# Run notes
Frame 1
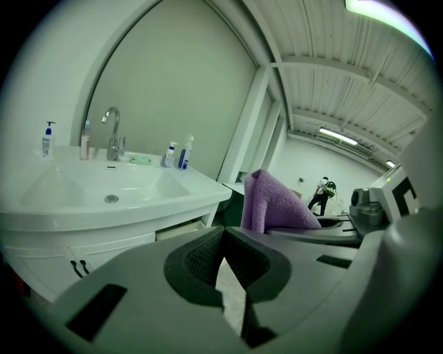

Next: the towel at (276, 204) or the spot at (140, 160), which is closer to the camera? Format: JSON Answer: {"value": "towel at (276, 204)"}
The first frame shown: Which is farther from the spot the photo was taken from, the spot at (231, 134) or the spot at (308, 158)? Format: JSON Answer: {"value": "spot at (308, 158)"}
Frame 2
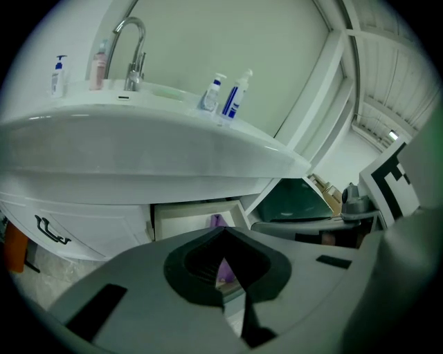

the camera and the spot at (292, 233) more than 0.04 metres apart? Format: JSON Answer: {"value": true}
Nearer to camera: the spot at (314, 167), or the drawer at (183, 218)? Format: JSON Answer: {"value": "drawer at (183, 218)"}
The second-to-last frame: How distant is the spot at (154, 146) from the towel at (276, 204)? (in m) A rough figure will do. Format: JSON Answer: {"value_m": 0.9}
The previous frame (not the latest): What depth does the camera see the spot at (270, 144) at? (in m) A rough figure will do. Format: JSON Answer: {"value_m": 2.8}
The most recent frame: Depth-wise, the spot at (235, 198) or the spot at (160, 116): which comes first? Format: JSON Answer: {"value": "spot at (160, 116)"}
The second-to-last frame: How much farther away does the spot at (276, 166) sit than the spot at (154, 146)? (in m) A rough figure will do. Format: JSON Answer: {"value_m": 3.2}
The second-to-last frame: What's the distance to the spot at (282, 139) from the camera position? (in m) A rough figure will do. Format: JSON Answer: {"value_m": 3.1}
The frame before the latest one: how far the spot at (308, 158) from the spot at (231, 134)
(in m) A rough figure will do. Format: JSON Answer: {"value_m": 3.7}
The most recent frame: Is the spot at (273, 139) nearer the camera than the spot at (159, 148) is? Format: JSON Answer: {"value": false}
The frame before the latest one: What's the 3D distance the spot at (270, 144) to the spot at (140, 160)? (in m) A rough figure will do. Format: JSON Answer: {"value_m": 3.1}
